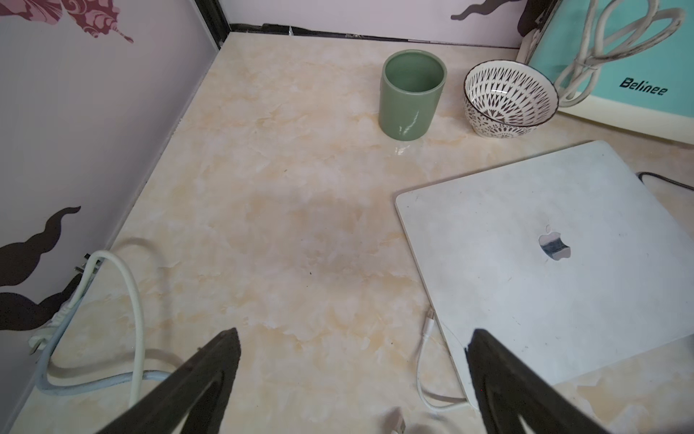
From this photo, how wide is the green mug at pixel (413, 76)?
0.074 metres

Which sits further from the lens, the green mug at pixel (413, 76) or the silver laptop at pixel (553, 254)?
The green mug

